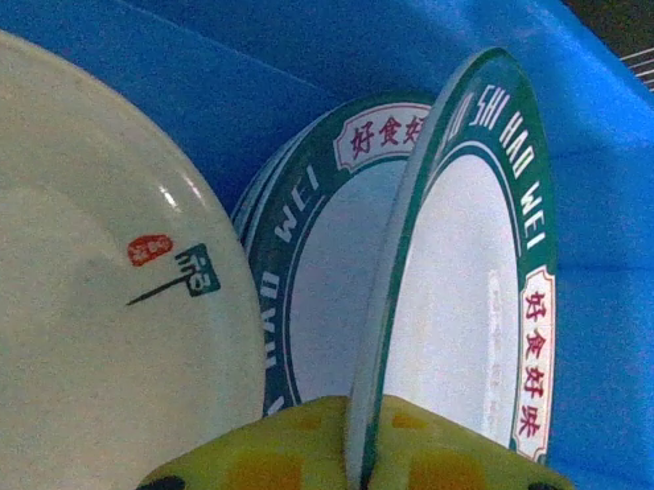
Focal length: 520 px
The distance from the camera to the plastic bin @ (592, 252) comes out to 24.7cm.
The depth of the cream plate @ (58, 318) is 12.0cm.
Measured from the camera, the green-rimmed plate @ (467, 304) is 18.2cm away.
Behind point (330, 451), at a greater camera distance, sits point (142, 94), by 9.6cm.
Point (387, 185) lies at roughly 20.7cm from the camera.
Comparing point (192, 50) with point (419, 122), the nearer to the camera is point (192, 50).
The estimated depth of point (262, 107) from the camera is 19.3cm.
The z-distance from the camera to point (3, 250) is 11.4cm.
